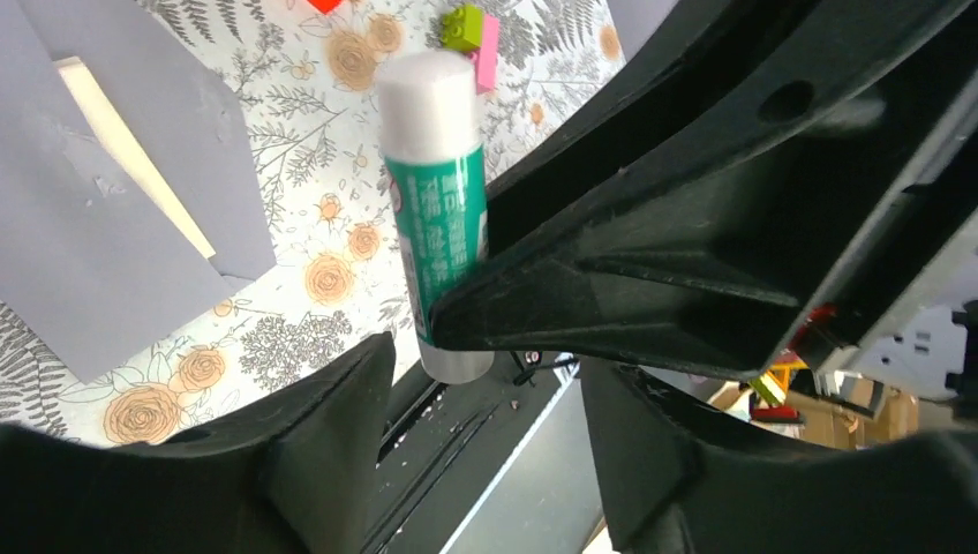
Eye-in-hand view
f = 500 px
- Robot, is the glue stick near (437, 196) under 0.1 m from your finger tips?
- yes
